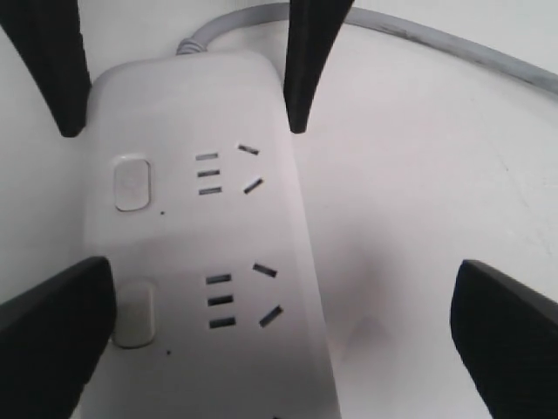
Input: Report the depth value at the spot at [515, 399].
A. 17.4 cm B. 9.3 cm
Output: B.
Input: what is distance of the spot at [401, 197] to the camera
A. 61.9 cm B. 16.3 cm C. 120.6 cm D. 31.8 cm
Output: B.
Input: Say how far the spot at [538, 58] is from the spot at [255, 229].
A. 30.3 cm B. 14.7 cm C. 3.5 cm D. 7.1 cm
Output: B.
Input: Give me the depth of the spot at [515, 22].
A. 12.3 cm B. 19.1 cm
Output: B.
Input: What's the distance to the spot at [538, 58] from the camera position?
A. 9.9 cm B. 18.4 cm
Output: B.
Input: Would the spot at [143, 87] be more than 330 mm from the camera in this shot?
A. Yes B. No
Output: B.
